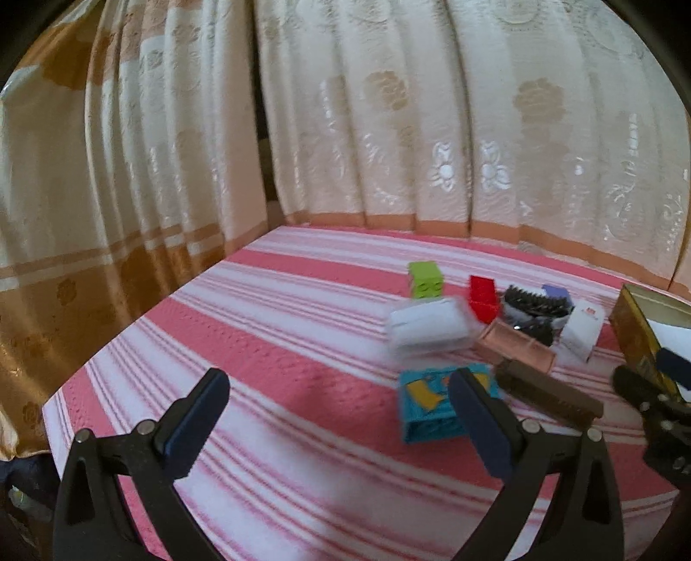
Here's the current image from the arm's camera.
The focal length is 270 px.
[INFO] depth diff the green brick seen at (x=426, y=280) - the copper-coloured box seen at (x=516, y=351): 0.087 m.
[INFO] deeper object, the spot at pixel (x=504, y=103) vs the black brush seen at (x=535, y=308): The spot at pixel (x=504, y=103).
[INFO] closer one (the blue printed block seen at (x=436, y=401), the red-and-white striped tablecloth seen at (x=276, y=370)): The blue printed block.
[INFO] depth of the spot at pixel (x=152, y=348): 0.249 m.
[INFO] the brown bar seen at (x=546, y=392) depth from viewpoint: 0.134 m.
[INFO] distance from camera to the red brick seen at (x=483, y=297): 0.235 m.
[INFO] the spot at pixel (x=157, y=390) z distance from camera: 0.196 m.
